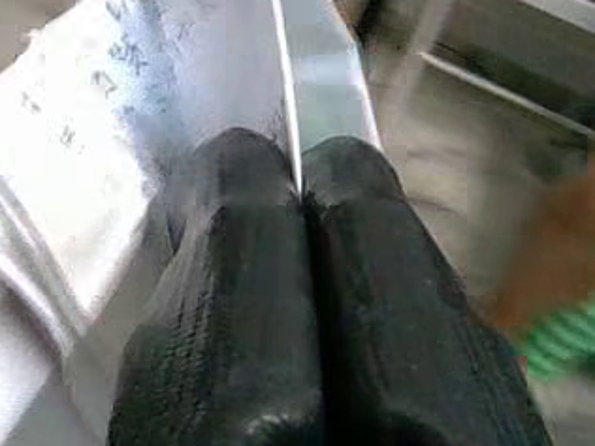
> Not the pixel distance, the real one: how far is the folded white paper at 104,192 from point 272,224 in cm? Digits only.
5
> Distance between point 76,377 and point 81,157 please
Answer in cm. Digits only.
3
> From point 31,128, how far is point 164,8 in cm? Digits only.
3
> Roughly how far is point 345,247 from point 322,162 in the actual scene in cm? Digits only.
2
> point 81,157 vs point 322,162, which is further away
point 81,157
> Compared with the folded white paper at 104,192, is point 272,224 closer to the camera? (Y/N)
Y.
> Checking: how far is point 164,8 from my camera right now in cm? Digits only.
12
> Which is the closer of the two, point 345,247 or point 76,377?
point 345,247
